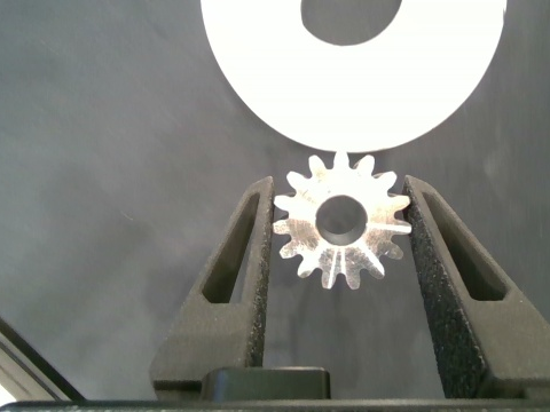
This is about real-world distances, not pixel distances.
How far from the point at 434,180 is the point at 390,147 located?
0.096 ft

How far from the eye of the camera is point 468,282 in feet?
0.284

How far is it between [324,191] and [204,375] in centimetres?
6.1

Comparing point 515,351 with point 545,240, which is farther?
point 545,240

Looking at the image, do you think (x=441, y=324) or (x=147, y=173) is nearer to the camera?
(x=441, y=324)

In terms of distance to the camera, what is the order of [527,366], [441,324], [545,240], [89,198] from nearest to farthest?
1. [527,366]
2. [441,324]
3. [545,240]
4. [89,198]

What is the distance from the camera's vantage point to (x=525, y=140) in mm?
172

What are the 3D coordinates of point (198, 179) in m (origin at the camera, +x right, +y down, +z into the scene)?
(-0.041, -0.015, 0.206)

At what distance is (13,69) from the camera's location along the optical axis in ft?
0.712

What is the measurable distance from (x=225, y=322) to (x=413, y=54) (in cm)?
15.3

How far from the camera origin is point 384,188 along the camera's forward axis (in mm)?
105

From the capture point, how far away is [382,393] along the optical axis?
0.671 ft

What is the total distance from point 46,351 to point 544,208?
0.298 meters

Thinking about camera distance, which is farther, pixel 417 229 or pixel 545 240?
pixel 545 240

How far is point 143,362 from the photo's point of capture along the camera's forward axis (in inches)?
9.05

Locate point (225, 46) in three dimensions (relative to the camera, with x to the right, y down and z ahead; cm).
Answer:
(-2.4, -7.8, 18.2)

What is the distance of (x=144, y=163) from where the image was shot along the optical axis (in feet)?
0.691

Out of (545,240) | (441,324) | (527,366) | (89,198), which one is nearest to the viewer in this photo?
(527,366)

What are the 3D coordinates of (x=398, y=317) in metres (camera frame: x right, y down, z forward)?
(0.067, 0.060, 0.196)

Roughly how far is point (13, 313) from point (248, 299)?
23.2cm

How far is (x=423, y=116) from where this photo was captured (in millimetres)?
173

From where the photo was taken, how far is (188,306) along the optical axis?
0.076m

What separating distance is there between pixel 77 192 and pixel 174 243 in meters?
0.064
